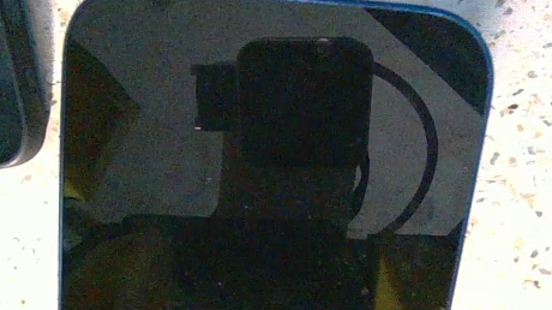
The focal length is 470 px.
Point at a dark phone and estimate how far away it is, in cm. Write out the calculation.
Pixel: (304, 88)
Opposite edges: (239, 102), (370, 102)
Apparent size = 370 - 239 = 131 px
Real size ≈ 2.1 cm
Depth = focal length · real size / apparent size = 470 · 2.1 / 131 = 7.5 cm
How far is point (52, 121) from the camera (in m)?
0.154
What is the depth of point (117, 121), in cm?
7.9
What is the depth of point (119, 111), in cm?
7.8
